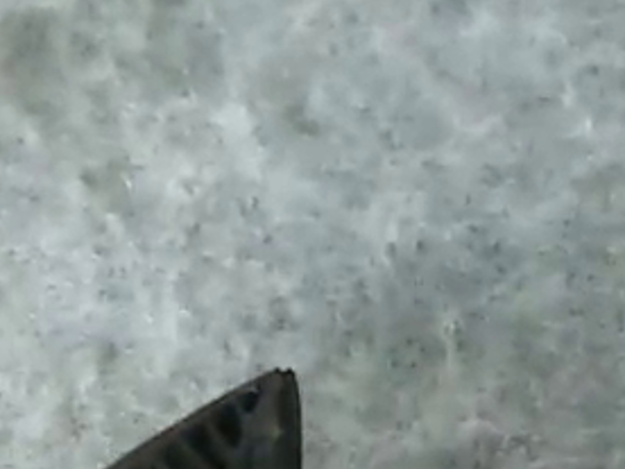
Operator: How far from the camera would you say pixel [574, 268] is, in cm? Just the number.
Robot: 14
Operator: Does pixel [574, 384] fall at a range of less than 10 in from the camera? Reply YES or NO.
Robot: YES
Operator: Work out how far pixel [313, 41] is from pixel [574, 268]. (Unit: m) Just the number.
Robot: 0.05
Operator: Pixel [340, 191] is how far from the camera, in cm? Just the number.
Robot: 13
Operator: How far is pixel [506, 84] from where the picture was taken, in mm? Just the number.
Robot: 134
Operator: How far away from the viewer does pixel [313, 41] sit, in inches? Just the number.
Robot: 5
